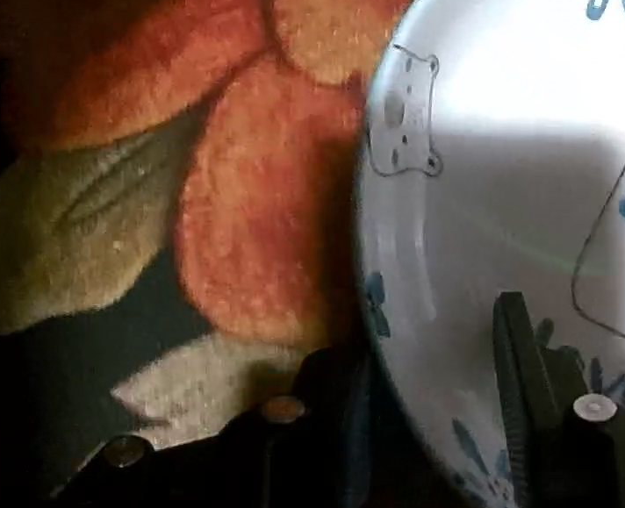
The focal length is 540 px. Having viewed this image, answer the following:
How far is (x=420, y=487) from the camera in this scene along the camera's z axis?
0.429ft

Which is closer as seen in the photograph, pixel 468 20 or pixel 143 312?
pixel 468 20

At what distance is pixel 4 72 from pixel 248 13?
3.61 inches

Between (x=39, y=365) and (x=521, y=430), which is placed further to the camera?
(x=39, y=365)

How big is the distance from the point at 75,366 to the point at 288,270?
0.071m

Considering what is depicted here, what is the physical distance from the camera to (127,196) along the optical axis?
5.92 inches

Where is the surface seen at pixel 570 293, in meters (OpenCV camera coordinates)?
(0.063, 0.011, 0.124)

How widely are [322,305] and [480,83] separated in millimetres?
69

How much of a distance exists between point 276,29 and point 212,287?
7.7 centimetres

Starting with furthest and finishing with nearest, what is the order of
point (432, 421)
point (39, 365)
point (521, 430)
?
point (39, 365)
point (432, 421)
point (521, 430)

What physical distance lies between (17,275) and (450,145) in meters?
0.133

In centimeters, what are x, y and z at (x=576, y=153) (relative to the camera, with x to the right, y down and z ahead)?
(6.8, -2.5, 12.7)

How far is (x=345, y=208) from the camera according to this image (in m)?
0.143

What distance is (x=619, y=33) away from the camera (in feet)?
0.413

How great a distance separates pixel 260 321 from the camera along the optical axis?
141 millimetres

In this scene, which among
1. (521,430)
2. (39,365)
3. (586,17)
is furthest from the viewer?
(39,365)

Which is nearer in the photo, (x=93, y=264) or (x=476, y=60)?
(x=476, y=60)

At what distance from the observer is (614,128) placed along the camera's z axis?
4.99 inches

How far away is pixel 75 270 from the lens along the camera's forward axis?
14.9 centimetres

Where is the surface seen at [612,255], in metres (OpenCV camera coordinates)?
(0.076, 0.002, 0.124)

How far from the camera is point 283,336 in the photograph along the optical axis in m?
0.140

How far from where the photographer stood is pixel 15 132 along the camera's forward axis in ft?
0.517
